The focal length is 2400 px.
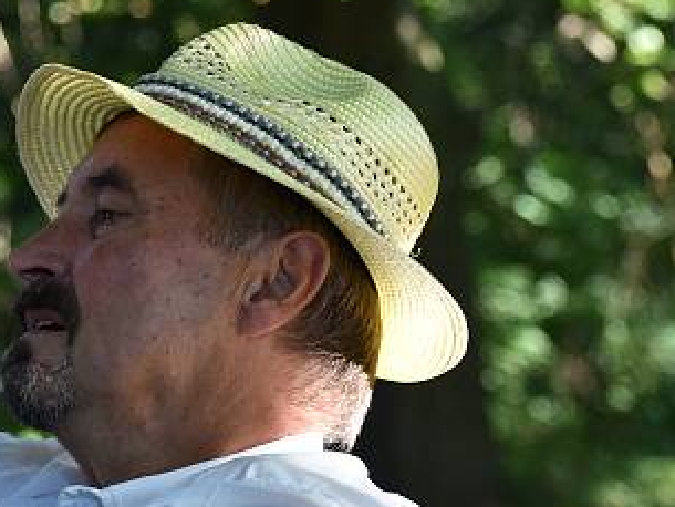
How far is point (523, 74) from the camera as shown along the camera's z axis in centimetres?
1268

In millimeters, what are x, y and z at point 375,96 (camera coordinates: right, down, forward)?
(36, -154, 2375)

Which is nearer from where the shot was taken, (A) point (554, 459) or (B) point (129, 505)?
(B) point (129, 505)

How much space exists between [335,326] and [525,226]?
943 cm

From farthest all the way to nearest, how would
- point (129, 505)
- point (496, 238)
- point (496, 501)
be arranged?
point (496, 238)
point (496, 501)
point (129, 505)

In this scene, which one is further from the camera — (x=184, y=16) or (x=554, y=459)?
(x=554, y=459)

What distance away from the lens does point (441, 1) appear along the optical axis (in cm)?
1100

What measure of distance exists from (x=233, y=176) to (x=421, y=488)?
6644 mm

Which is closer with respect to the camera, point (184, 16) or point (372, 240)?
point (372, 240)

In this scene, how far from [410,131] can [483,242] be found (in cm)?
944

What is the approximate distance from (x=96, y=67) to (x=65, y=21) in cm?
38

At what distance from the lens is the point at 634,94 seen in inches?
468

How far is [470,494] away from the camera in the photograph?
8.97 meters

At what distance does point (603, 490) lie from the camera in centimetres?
1383

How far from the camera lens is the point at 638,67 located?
9304mm

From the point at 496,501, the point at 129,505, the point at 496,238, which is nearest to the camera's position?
the point at 129,505

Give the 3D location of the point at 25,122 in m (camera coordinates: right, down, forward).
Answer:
(-0.33, -0.14, 2.56)

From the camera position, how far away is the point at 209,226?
225 centimetres

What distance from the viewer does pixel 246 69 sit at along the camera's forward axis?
2.34 m

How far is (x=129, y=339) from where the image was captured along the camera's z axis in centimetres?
220

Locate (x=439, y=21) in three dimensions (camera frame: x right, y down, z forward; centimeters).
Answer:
(52, -118, 1242)

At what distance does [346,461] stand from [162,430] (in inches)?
6.8

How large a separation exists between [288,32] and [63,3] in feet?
5.47
